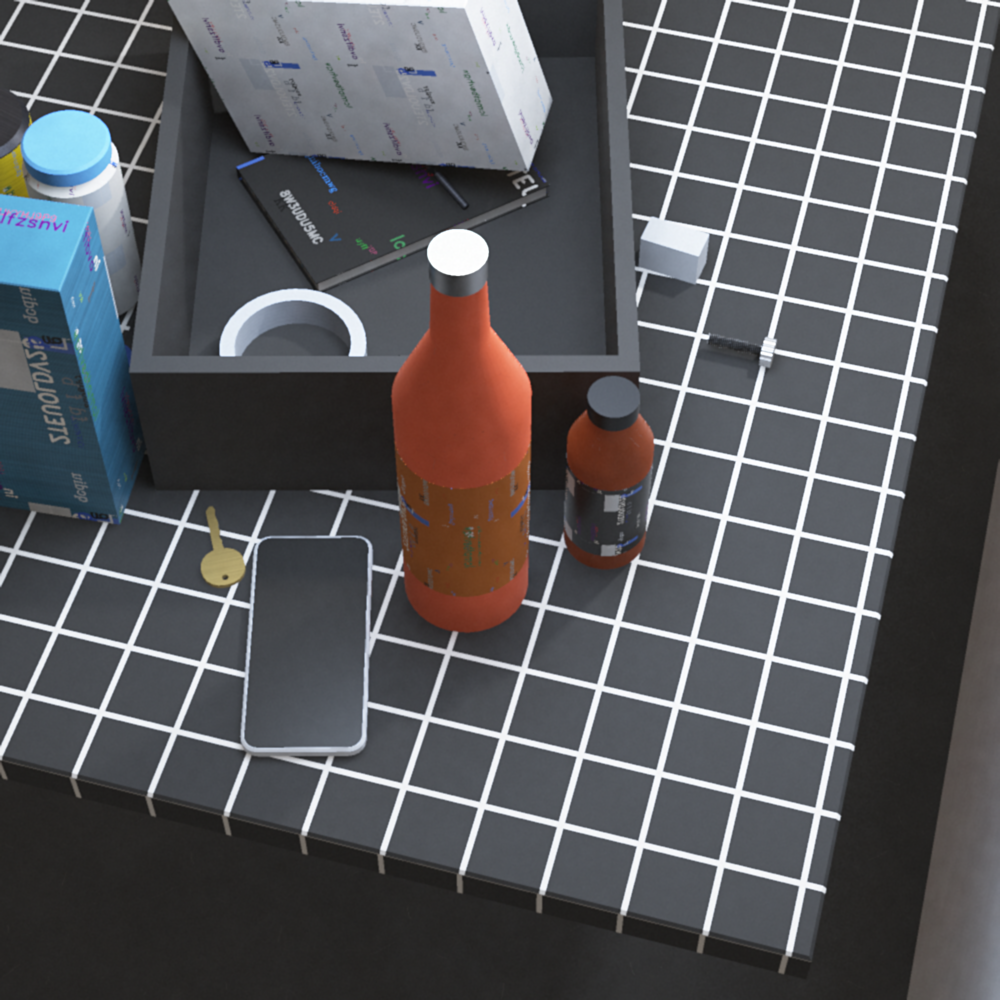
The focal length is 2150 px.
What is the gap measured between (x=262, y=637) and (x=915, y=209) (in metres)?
0.558

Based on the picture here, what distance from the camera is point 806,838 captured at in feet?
4.005

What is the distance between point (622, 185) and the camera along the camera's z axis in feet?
4.420

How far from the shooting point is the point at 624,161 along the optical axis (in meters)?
1.359

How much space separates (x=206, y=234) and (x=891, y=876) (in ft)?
3.445

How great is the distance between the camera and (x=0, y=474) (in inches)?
52.05

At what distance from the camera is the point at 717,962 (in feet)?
6.863

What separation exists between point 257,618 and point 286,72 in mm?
374

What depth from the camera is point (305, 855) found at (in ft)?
7.079

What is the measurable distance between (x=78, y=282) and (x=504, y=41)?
34.4 cm

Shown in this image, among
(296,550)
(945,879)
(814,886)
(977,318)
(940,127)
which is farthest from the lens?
(977,318)

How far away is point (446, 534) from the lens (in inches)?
47.85

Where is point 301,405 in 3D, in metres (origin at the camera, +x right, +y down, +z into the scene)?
(-0.119, -0.057, 1.288)

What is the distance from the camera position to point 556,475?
134.7 cm

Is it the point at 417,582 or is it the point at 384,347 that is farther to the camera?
the point at 384,347

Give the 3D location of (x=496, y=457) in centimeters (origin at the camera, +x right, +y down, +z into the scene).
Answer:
(-0.2, -2.3, 116.2)

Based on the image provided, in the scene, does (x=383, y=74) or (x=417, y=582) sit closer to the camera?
(x=417, y=582)
